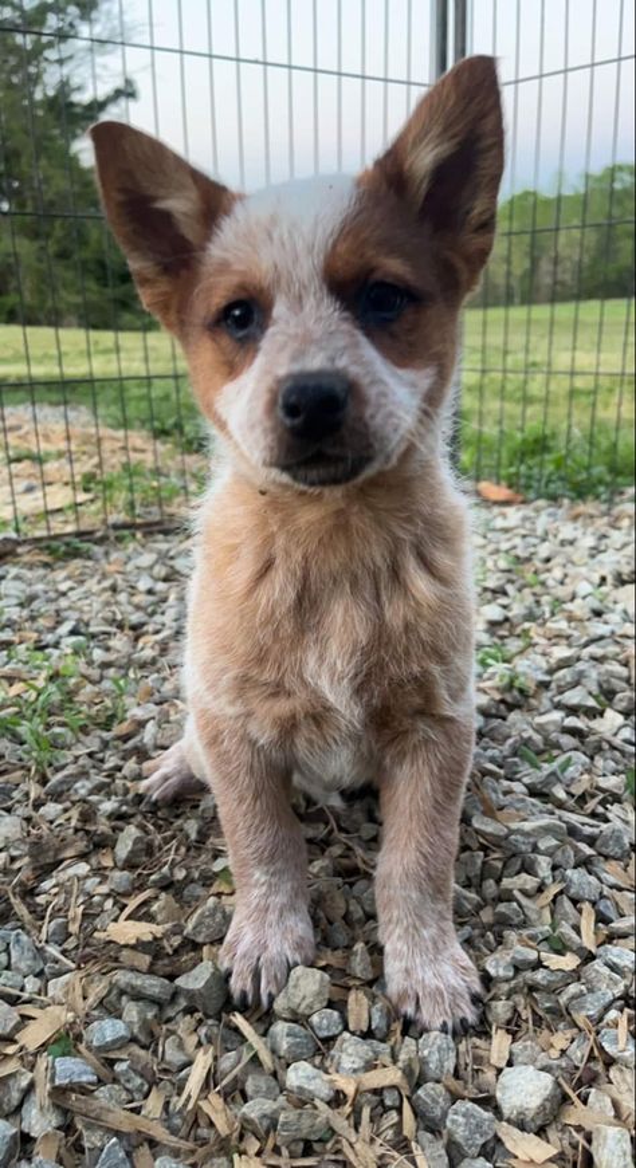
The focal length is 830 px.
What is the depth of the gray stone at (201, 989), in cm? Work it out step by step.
Edges: (190, 970), (219, 1014)
Real span ≈ 2.0 cm
Apparent span = √((219 − 190)² + (1014 − 970)²) = 53 px
Depth = focal length × real span ÷ apparent span = 830 × 2.0 ÷ 53 = 31.3 cm
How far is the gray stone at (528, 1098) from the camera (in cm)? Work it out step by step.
Edges: (528, 1065), (528, 1132)
Real span ≈ 2.3 cm
Apparent span = 1132 − 1065 = 67 px
Depth = focal length × real span ÷ apparent span = 830 × 2.3 ÷ 67 = 28.5 cm
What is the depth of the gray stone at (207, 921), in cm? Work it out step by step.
Edges: (219, 898), (198, 945)
Real span ≈ 2.2 cm
Apparent span = √((219 − 198)² + (945 − 898)²) = 51 px
Depth = focal length × real span ÷ apparent span = 830 × 2.2 ÷ 51 = 35.8 cm
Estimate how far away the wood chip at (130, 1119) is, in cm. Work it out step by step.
Edges: (51, 1094), (192, 1149)
Real span ≈ 5.0 cm
Apparent span = √((192 − 51)² + (1149 − 1094)²) = 151 px
Depth = focal length × real span ÷ apparent span = 830 × 5.0 ÷ 151 = 27.5 cm
